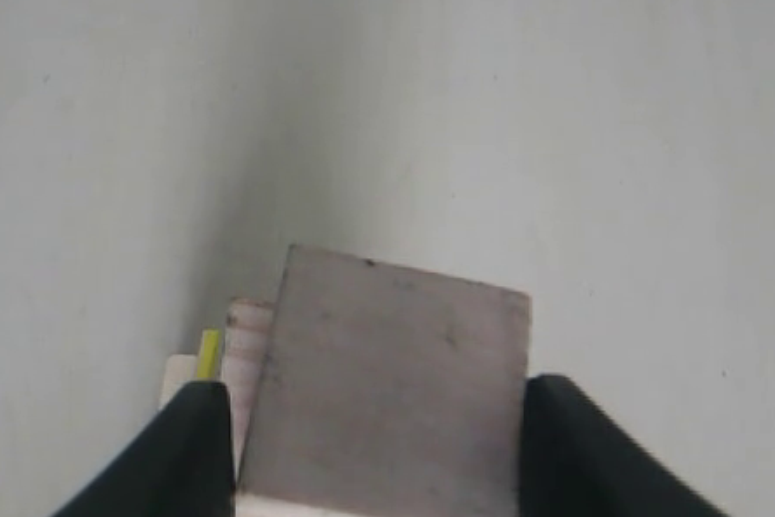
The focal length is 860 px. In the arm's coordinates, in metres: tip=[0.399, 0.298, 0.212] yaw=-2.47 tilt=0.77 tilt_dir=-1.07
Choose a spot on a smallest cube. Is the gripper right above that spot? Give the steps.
Smallest cube: at (386, 378)
Where the gripper would land: (376, 444)
Gap right in the image ≈ 0.000 m
Gap up in the image ≈ 0.009 m
Image right, in the arm's axes = (cos(yaw), sin(yaw)) = (cos(-2.47), sin(-2.47)) = (-0.783, -0.622)
Image up, in the arm's axes = (-sin(yaw), cos(yaw)) = (0.622, -0.783)
Move = gap right × image right + gap up × image up = 0.000 × (-0.783, -0.622) + 0.009 × (0.622, -0.783) = (0.006, -0.007) m
Goal = tip + move = (0.399, 0.298) + (0.006, -0.007) = (0.405, 0.291) m
Length of the move = √(0.006² + (-0.007)²) = 0.009 m
Lined up (within 0.02 m)? 0.009 < 0.02, so yes
